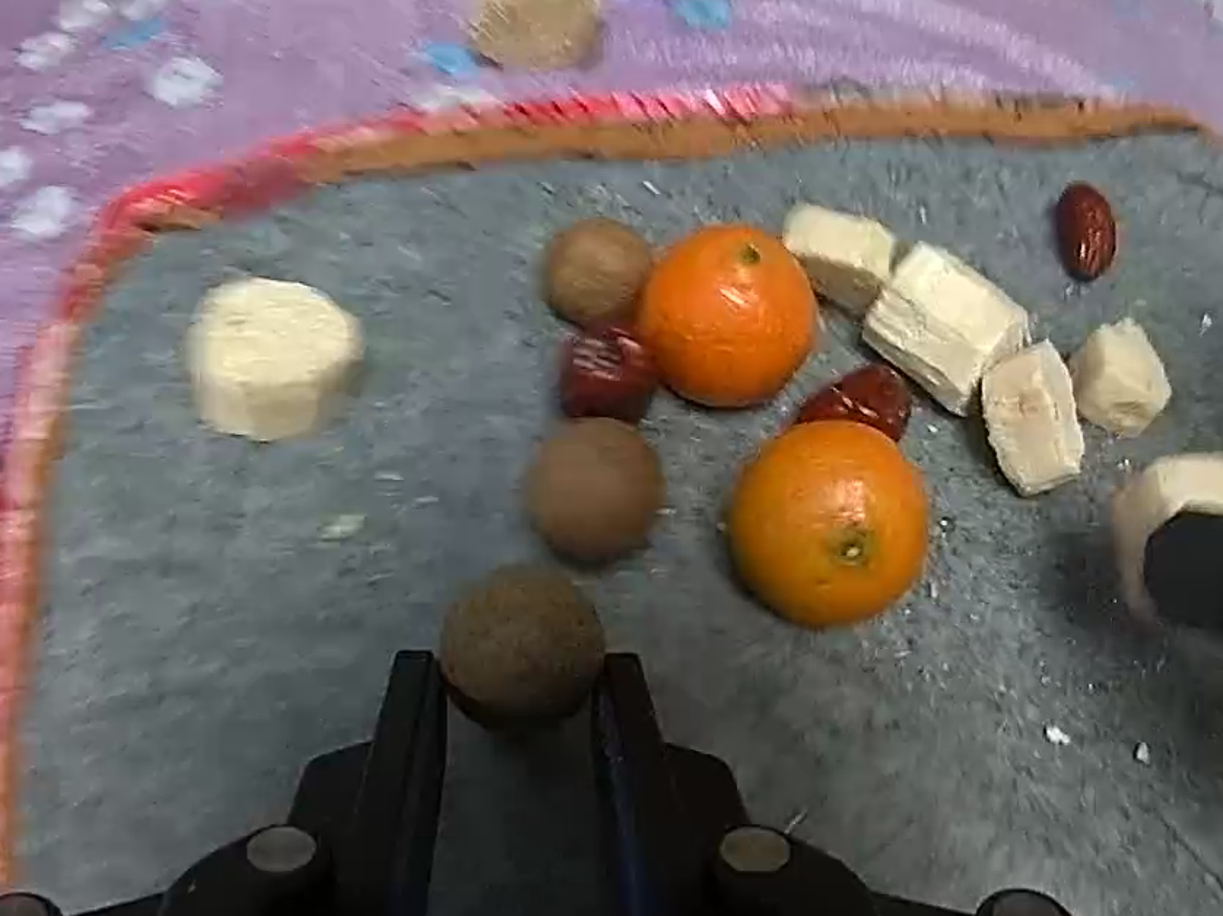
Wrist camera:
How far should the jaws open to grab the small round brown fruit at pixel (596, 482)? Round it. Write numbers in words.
two centimetres
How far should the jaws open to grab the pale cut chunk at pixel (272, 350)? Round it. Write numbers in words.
three centimetres
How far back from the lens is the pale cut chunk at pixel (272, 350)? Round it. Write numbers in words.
sixteen centimetres
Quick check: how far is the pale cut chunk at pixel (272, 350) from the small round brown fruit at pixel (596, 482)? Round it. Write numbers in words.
six centimetres
